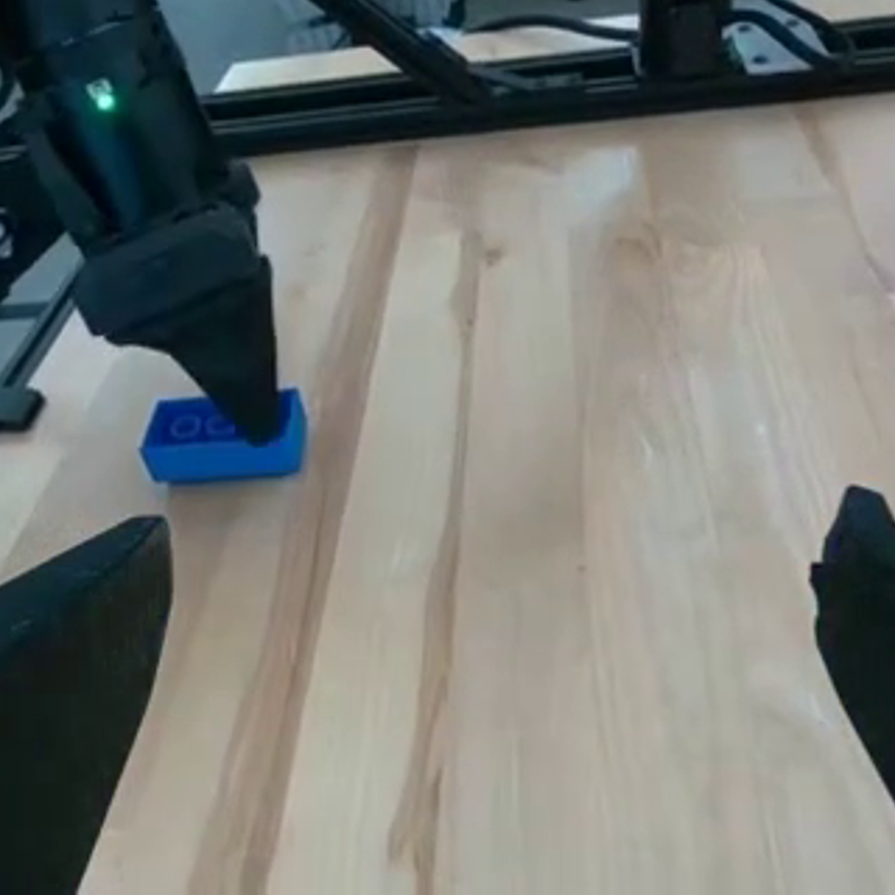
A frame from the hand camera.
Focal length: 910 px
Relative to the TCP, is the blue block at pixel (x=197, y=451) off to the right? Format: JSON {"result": false}
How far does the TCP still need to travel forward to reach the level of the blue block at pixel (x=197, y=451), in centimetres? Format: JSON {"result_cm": 24.0}
